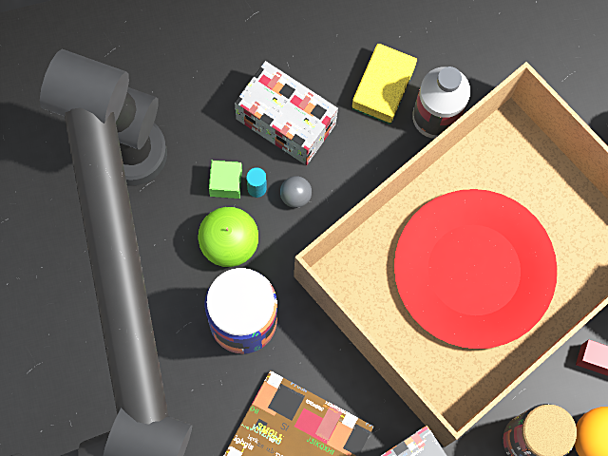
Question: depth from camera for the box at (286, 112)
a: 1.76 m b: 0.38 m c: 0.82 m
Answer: a

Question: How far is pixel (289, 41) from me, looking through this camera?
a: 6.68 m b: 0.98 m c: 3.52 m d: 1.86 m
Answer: d

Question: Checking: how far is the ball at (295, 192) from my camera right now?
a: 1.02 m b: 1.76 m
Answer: b

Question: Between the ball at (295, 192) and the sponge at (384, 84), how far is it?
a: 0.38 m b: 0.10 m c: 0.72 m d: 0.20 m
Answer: d

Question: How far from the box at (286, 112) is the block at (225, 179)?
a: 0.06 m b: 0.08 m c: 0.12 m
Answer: c

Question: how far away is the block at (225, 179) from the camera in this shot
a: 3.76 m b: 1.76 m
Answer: b

